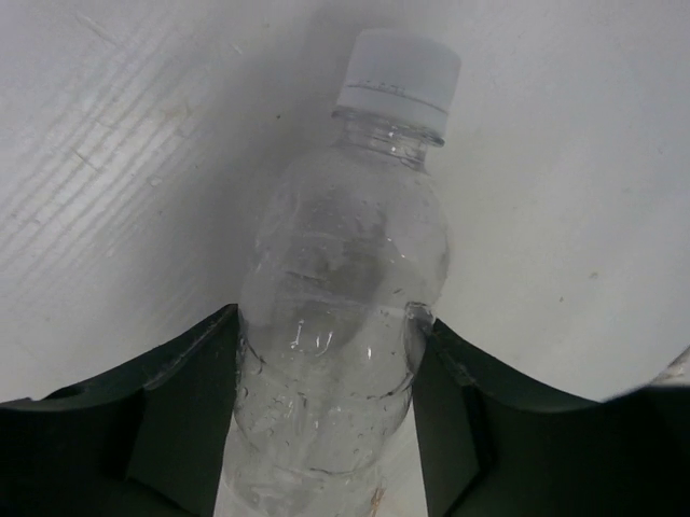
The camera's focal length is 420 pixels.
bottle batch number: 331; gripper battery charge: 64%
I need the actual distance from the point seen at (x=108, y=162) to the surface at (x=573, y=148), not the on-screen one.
0.173 metres
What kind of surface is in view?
A pale, scuffed surface
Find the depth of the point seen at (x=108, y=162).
0.126 metres
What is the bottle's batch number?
331
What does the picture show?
Two dark gripper fingers are around a clear plastic bottle with a white cap, over a pale, scuffed surface.
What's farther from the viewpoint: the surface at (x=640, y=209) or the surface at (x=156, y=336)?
the surface at (x=640, y=209)
